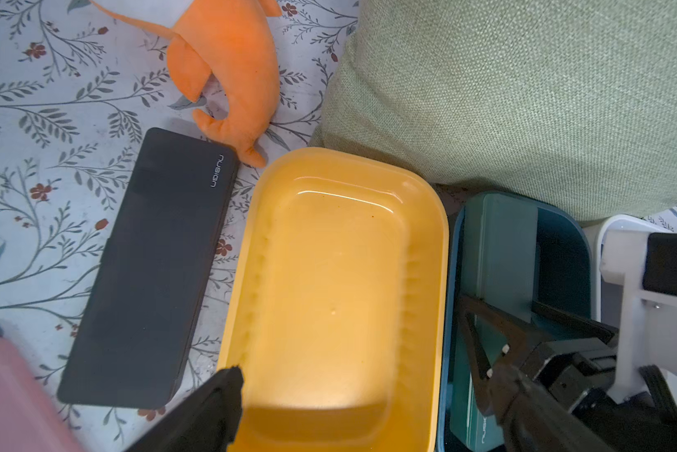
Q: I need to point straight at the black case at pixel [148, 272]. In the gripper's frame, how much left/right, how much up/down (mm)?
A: 177 to the left, 40 down
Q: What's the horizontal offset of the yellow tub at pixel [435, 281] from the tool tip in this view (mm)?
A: 52 to the right
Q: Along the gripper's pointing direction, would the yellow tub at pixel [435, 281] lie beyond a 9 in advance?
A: nope
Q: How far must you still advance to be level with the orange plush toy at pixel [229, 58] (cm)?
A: 19.2
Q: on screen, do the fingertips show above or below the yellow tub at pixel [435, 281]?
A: below
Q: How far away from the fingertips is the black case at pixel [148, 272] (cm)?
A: 21.5
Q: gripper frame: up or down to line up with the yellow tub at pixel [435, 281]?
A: down
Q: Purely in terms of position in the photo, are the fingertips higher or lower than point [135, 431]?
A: higher
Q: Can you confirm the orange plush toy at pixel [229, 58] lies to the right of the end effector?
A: nope
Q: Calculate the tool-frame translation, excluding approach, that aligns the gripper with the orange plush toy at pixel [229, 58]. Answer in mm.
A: 116 to the left, 100 up
